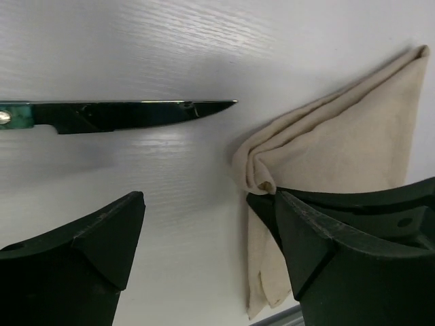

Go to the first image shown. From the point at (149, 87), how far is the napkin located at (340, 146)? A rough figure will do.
Roughly 195 mm
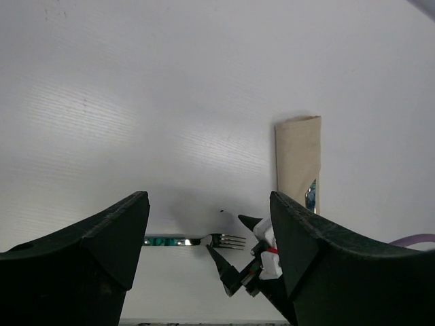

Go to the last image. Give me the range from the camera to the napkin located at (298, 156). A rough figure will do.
Roughly 453 mm
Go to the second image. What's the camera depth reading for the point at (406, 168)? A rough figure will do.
Roughly 609 mm
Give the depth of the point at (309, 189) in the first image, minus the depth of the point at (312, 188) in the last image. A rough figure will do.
-209 mm
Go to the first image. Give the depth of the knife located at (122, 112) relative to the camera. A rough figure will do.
Roughly 153 mm
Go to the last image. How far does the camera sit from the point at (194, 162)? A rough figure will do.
Roughly 412 mm
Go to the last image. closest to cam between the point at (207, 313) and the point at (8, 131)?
The point at (8, 131)
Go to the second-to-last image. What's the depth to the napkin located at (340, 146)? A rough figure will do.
Roughly 264 mm
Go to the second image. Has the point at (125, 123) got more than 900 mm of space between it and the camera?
No
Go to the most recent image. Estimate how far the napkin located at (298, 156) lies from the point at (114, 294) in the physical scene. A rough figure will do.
Roughly 399 mm
